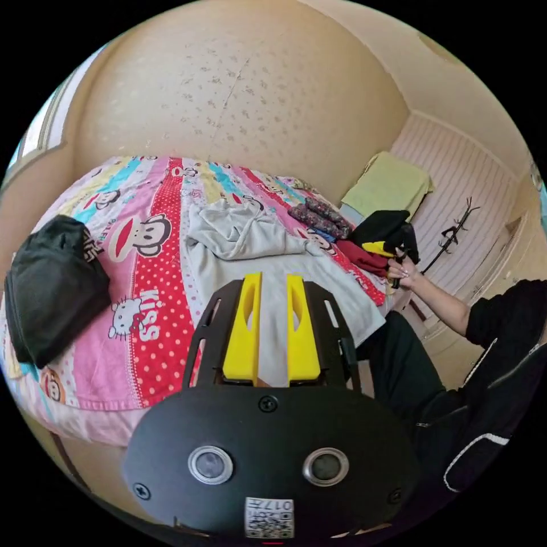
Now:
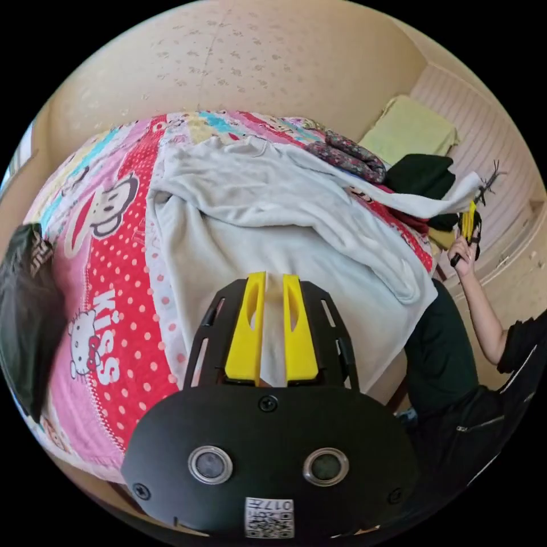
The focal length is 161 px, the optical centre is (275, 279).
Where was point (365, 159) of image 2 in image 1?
[334, 220]
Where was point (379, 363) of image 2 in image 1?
hidden
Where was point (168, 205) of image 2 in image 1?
[196, 248]
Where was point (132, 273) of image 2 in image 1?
[172, 282]
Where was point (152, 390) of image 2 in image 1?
[180, 342]
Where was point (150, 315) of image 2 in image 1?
[185, 305]
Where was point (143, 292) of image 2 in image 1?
[181, 293]
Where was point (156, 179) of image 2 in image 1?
[184, 226]
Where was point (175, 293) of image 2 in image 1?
[201, 295]
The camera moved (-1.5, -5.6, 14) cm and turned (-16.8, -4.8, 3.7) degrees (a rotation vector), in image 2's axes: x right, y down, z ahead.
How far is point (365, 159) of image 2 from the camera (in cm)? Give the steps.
In image 1: (334, 220)
Lens distortion: too large to triangulate
Depth ≈ 42.6 cm
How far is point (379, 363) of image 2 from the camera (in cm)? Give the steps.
In image 1: hidden, so can't triangulate
Depth ≈ 17.3 cm
